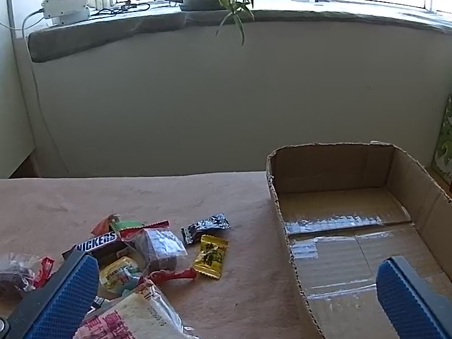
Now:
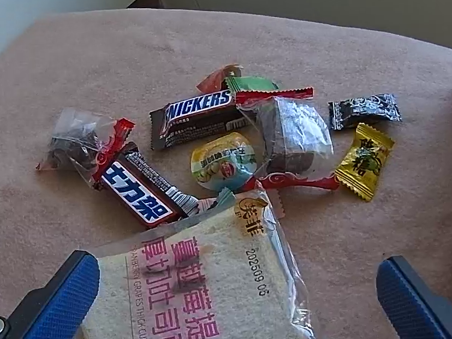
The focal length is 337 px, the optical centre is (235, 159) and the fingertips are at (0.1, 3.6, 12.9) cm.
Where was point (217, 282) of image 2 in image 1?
[135, 332]
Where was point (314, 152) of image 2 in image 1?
[176, 256]
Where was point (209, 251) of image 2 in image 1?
[126, 317]
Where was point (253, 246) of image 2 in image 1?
[151, 305]
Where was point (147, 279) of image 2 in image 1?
out of view
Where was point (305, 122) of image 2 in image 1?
[166, 240]
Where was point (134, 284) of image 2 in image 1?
out of view
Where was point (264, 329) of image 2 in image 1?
out of view
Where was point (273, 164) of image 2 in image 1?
[152, 266]
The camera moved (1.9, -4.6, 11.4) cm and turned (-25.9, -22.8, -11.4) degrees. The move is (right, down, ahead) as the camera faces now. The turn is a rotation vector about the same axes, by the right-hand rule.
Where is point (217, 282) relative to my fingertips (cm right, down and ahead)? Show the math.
Same point in image 1: (135, 332)
Lens distortion: too large to triangulate
Depth by eye ≈ 13.5 cm
Right of the camera ≈ -0.7 cm
Down from the camera ≈ 5.2 cm
Offset = (right, down, depth) - fingertips = (-0.7, 5.2, 13.5) - (0.1, 3.6, 12.9) = (-0.8, 1.6, 0.6) cm
Is that point where the fingertips would close? maybe
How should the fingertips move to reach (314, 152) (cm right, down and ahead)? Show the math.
Same point in image 1: (176, 256)
Lens distortion: too large to triangulate
Depth by eye ≈ 18.3 cm
Right of the camera = (x - centre x) * depth / focal length = (314 - 235) * 18.3 / 337 = 4.3 cm
Down from the camera = (y - centre y) * depth / focal length = (152 - 159) * 18.3 / 337 = -0.4 cm
Offset = (right, down, depth) - fingertips = (4.3, -0.4, 18.3) - (0.1, 3.6, 12.9) = (4.2, -4.0, 5.4) cm
Is that point where the fingertips would close? no
